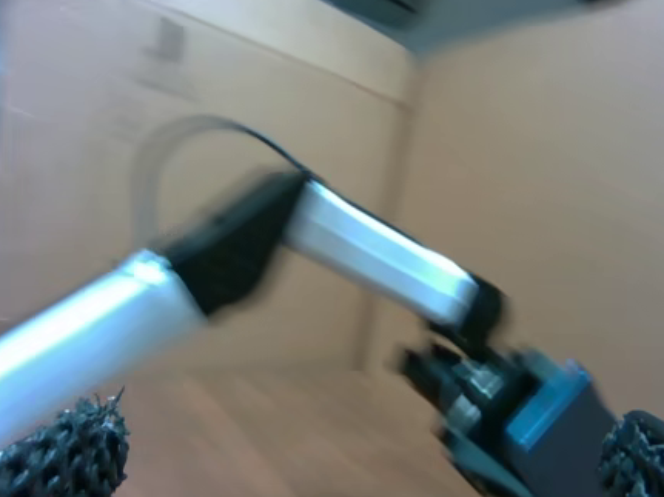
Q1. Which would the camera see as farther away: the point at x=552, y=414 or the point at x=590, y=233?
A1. point at x=590, y=233

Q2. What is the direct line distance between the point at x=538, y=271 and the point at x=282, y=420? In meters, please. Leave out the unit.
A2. 0.497

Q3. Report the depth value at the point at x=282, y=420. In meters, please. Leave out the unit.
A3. 0.862

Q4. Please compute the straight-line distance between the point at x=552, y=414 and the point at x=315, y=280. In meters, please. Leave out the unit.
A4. 0.805

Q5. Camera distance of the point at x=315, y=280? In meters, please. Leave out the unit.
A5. 1.114

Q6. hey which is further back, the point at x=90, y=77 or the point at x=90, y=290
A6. point at x=90, y=77

